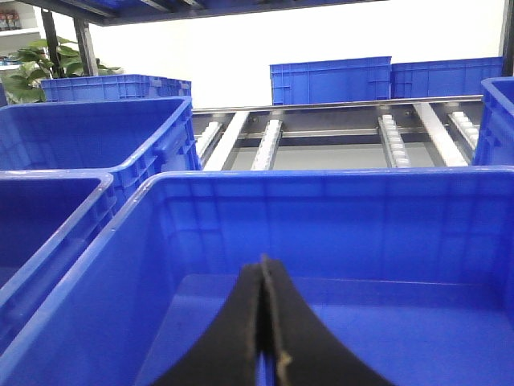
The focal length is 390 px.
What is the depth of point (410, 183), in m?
0.44
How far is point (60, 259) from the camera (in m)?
0.39
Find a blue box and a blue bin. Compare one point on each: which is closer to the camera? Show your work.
Blue box: pixel (348, 80), depth ≈ 143.0 cm
Blue bin: pixel (398, 257), depth ≈ 49.0 cm
Depths: 49.0 < 143.0
Closer: blue bin
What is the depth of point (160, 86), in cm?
176.8
